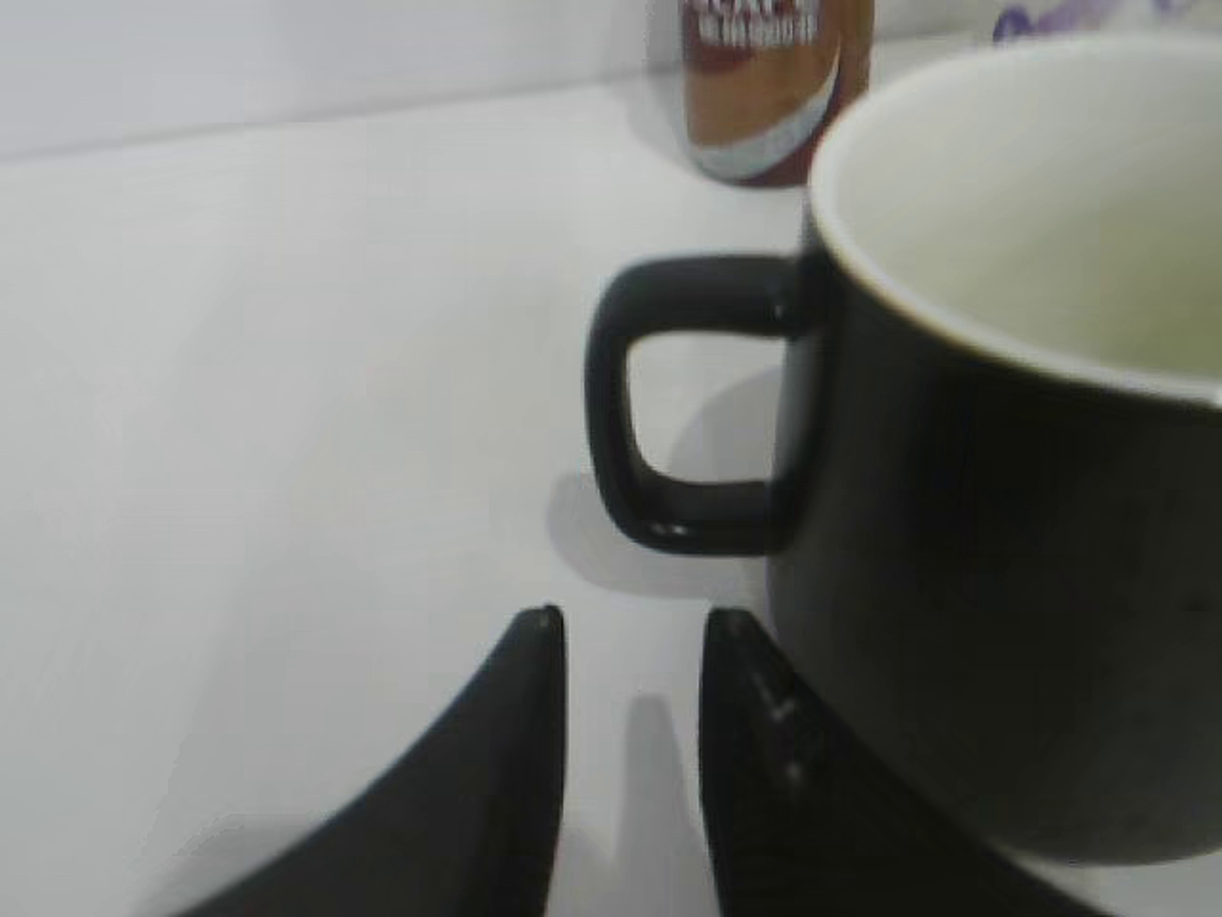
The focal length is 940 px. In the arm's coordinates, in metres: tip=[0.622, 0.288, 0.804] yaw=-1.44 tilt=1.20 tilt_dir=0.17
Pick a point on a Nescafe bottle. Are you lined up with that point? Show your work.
Nescafe bottle: pixel (774, 67)
Where the gripper would land if lowered vertically: (648, 810)
Error right in the picture ≈ 0.040 m
Error up in the picture ≈ 0.193 m
Picture right, in the arm's axes = (cos(yaw), sin(yaw)) = (cos(-1.44), sin(-1.44)) = (0.130, -0.991)
Picture up, in the arm's axes = (-sin(yaw), cos(yaw)) = (0.991, 0.130)
Move = error right × picture right + error up × picture up = 0.040 × (0.130, -0.991) + 0.193 × (0.991, 0.130) = (0.196, -0.015) m
Goal = tip + move = (0.622, 0.288) + (0.196, -0.015) = (0.818, 0.273) m
Length of the move = √(0.196² + (-0.015)²) = 0.197 m
Lined up (within 0.02 m)? 0.197 ≥ 0.02, so no
